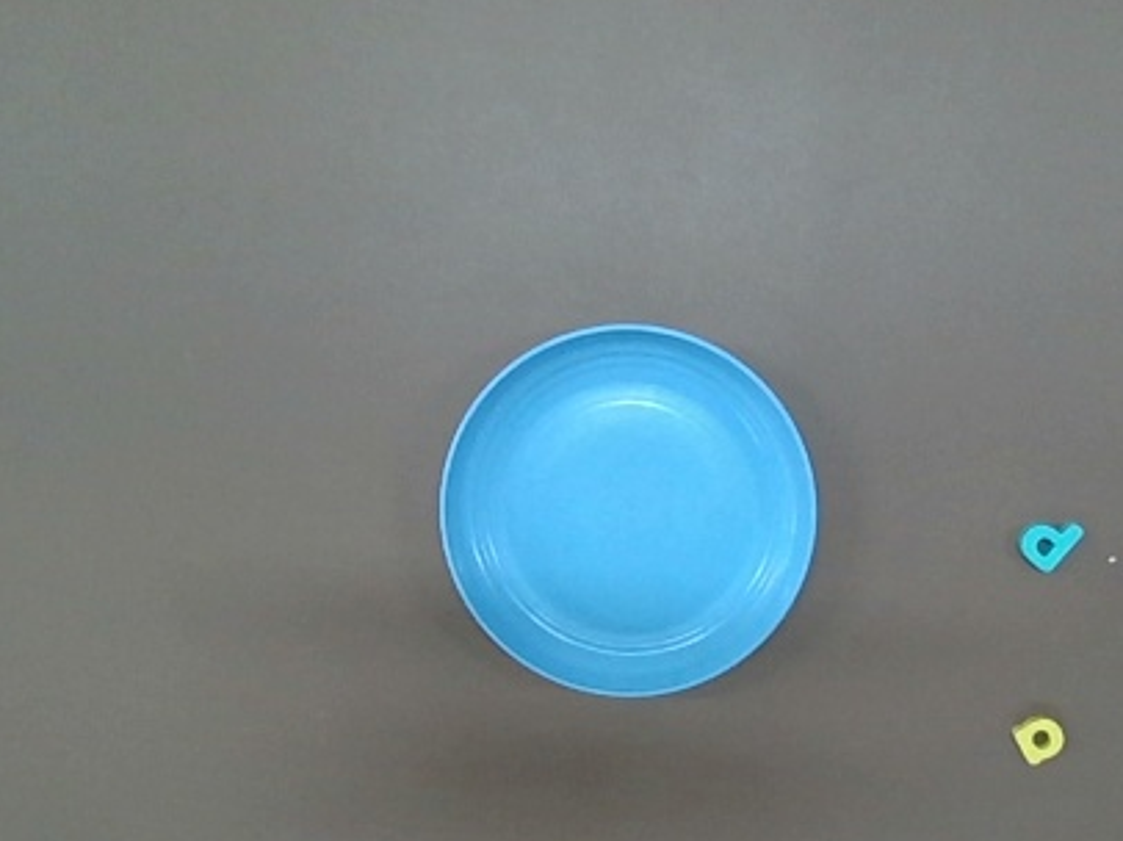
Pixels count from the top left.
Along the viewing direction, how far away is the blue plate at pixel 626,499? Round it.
Approximately 58 centimetres.
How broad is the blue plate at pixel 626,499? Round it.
Approximately 20 centimetres.
